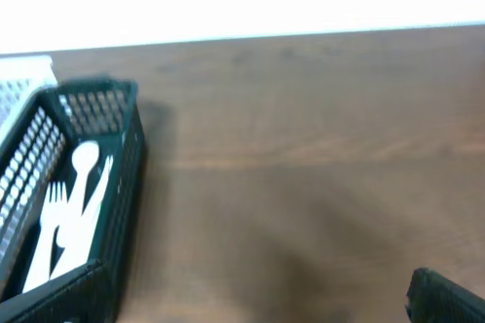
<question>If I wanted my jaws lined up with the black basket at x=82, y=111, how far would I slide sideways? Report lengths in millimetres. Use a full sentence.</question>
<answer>Seen from the wrist camera, the black basket at x=82, y=111 is offset from the fingertips by 233 millimetres to the left.</answer>
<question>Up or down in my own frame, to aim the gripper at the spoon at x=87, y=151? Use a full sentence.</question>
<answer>To aim directly at the spoon at x=87, y=151, the end effector must shift, in its own frame, down.</answer>
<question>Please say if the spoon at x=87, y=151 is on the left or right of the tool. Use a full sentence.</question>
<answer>The spoon at x=87, y=151 is positioned to the gripper's left.</answer>
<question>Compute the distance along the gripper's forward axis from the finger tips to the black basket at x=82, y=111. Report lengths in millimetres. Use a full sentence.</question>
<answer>The approach depth from the fingertips to the black basket at x=82, y=111 is about 335 millimetres.</answer>
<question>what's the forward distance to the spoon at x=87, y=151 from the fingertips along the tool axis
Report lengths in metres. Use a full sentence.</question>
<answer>The approach-axis offset between the TCP and the spoon at x=87, y=151 is 0.323 metres.</answer>
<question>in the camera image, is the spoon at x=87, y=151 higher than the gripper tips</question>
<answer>Yes.</answer>
